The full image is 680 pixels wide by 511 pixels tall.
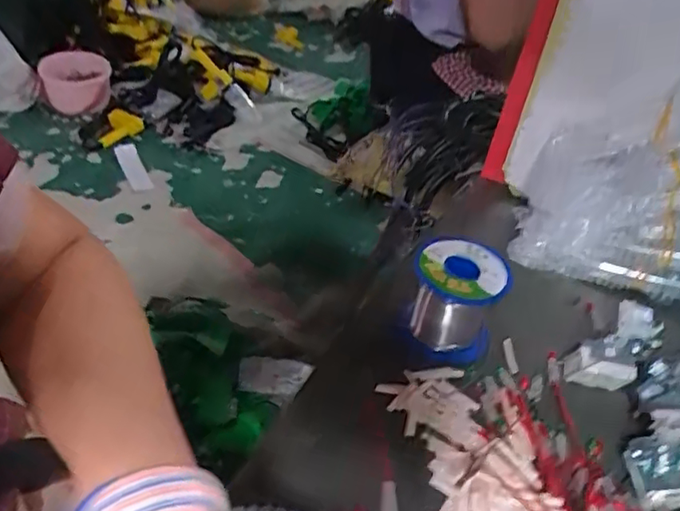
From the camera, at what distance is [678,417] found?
1.112 feet

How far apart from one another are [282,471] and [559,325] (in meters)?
0.267

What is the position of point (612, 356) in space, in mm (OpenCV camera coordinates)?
(186, 69, 402)

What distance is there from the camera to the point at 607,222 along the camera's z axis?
0.467m

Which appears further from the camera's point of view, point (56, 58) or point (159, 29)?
point (159, 29)

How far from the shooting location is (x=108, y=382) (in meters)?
0.269

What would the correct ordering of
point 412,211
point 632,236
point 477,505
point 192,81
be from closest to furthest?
point 477,505, point 632,236, point 412,211, point 192,81

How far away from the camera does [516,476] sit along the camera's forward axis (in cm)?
34.5

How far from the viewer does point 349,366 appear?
397 millimetres

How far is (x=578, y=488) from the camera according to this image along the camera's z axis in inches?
13.67

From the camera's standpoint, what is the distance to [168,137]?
2.228 metres

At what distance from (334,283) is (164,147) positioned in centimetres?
90.9

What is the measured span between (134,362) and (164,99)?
90.19 inches

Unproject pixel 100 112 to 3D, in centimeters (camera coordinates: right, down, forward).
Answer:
(-88.9, -53.3, 218.7)

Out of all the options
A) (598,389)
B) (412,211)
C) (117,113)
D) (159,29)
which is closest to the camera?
(598,389)

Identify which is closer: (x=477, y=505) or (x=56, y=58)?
(x=477, y=505)

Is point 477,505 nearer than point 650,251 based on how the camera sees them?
Yes

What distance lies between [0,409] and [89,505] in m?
0.273

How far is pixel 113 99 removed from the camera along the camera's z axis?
7.352 ft

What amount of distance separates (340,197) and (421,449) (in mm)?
1606

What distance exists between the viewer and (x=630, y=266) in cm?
48.0

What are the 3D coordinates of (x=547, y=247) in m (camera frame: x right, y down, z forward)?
(0.178, -0.007, 0.505)

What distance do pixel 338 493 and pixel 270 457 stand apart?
0.044 m
